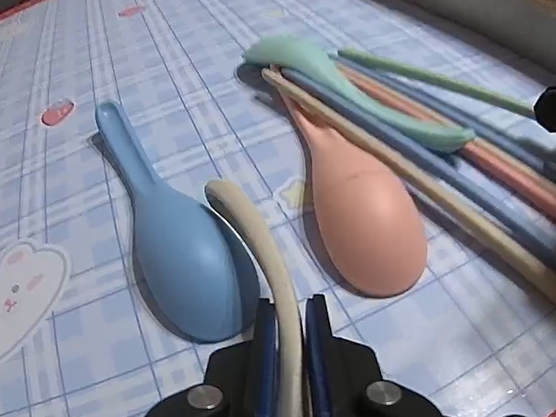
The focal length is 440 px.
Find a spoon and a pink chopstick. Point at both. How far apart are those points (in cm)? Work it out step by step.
Spoon: pixel (367, 219), depth: about 15.0 cm
Pink chopstick: pixel (545, 196), depth: about 16.3 cm
Offset in the image plane: about 8.2 cm
Depth offset = 16.3 - 15.0 = 1.3 cm
Total distance = sqrt(offset in the image plane^2 + depth offset^2) = sqrt(8.2^2 + 1.3^2) = 8.3 cm
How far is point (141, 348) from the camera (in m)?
0.14
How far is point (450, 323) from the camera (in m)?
0.14
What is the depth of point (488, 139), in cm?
19.3
